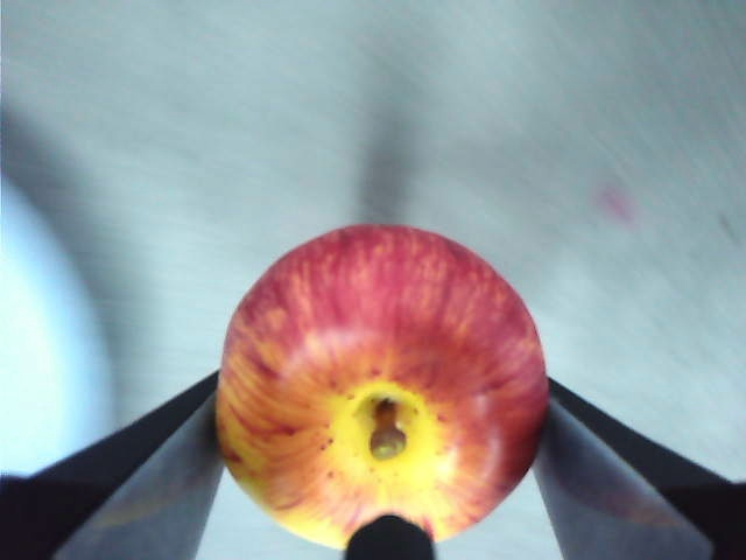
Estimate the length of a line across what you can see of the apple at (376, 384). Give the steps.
Real size ≈ 6.3 cm
Endpoints: (217, 396), (544, 372)
Size in pixels = √((544 − 217)² + (396 − 372)²) = 328 px
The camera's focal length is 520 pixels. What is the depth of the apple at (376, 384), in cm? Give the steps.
Depth = focal length × real size ÷ size in pixels = 520 × 6.3 ÷ 328 = 10.0 cm
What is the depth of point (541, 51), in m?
0.177
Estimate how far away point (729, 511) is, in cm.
6.6
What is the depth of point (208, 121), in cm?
18.9
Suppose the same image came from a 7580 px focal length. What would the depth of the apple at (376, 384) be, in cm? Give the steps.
Depth = focal length × real size ÷ size in pixels = 7580 × 6.3 ÷ 328 = 145.6 cm
